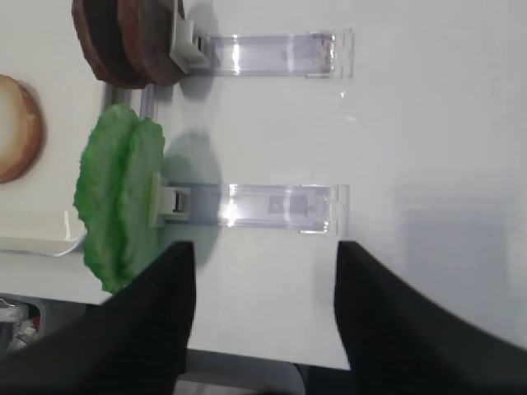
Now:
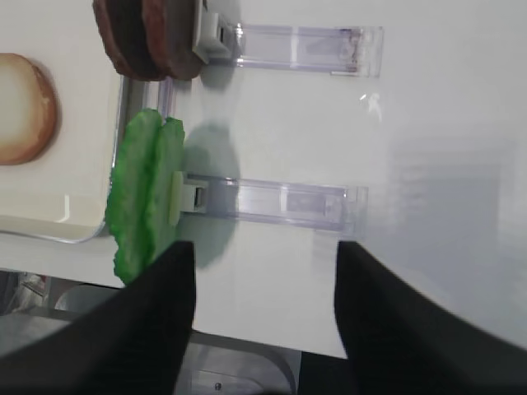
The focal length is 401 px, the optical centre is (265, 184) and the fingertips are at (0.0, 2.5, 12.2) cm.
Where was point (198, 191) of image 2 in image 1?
[179, 195]
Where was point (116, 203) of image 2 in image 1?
[85, 187]
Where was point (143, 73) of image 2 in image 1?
[122, 78]
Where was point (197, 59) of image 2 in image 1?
[175, 66]
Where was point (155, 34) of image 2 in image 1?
[130, 34]
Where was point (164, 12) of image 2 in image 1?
[138, 13]
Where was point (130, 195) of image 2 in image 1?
[100, 182]
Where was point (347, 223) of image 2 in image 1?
[330, 222]
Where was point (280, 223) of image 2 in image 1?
[263, 226]
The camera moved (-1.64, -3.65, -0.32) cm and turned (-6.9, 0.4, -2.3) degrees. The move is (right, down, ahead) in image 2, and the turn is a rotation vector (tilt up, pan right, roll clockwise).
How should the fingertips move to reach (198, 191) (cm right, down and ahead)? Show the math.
Match in image 1: (179, 195)
Lens distortion: small
With the camera's turn undone = (179, 195) rotated by (6.9, -0.4, 2.3) degrees = (176, 143)
Disparity in y = 143 - 191 = -48 px
Pixels from centre = 143 - 184 = -41 px
Depth = (focal length · move down - pixels from centre · move ahead) / disparity = (401 · (-3.65) - (-41) · (-0.32)) / (-48) = (-1463.65 - 13.12) / (-48) = -1476.77 / (-48) = 30.8 cm
Right of the camera = (x - centre x) · depth / focal length = (198 - 265) · 30.8 / 401 = -5.1 cm
Down from the camera = (y - centre y) · depth / focal length = (191 - 184) · 30.8 / 401 = 0.5 cm
From the fingertips = (right, down, depth) - fingertips = (-5.1, 0.5, 30.8) - (0.0, 2.5, 12.2) = (-5.1, -2.0, 18.6) cm
Would the fingertips close on that exact spot? no
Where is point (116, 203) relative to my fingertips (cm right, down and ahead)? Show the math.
Match in image 1: (85, 187)
Lens distortion: small
With the camera's turn undone = (85, 187) rotated by (6.9, -0.4, 2.3) degrees = (81, 131)
Disparity in y = 131 - 203 = -72 px
Pixels from centre = 131 - 184 = -53 px
Depth = (focal length · move down - pixels from centre · move ahead) / disparity = (401 · (-3.65) - (-53) · (-0.32)) / (-72) = (-1463.65 - 16.96) / (-72) = -1480.61 / (-72) = 20.6 cm
Right of the camera = (x - centre x) · depth / focal length = (116 - 265) · 20.6 / 401 = -7.7 cm
Down from the camera = (y - centre y) · depth / focal length = (203 - 184) · 20.6 / 401 = 1.0 cm
From the fingertips = (right, down, depth) - fingertips = (-7.7, 1.0, 20.6) - (0.0, 2.5, 12.2) = (-7.7, -1.5, 8.4) cm
Would the fingertips close on that exact spot? no
